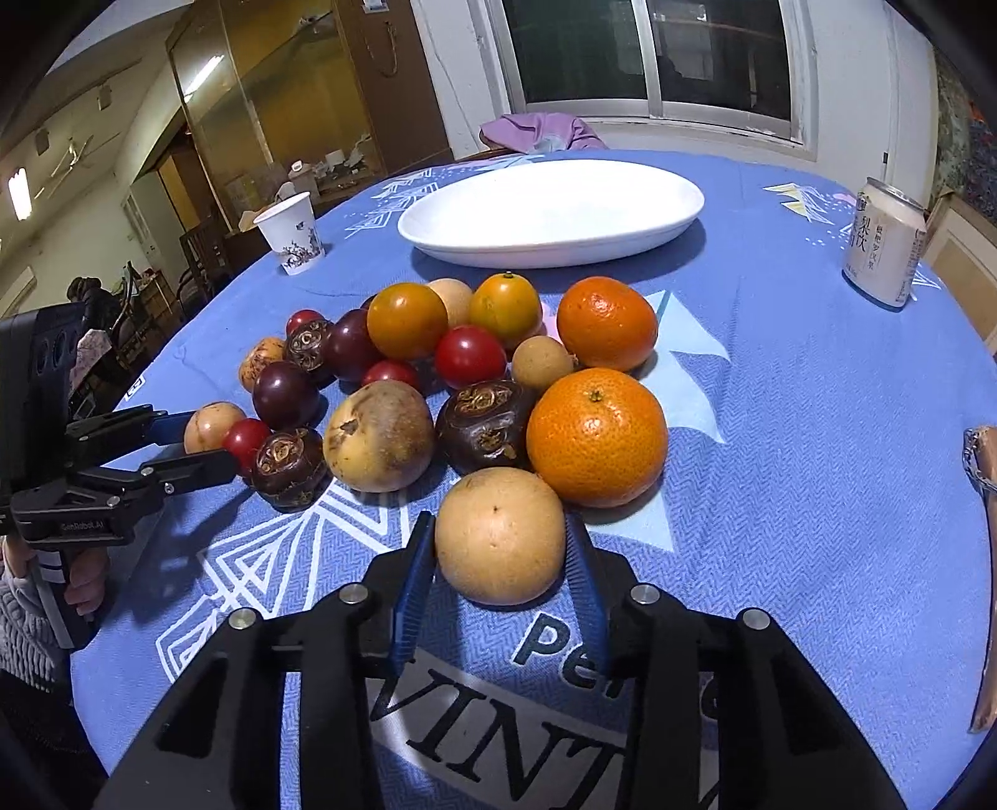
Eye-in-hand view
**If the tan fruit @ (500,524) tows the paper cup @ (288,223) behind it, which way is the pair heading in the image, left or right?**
right

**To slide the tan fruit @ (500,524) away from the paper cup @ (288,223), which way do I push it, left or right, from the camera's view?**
right

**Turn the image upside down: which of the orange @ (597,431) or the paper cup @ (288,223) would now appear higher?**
the orange

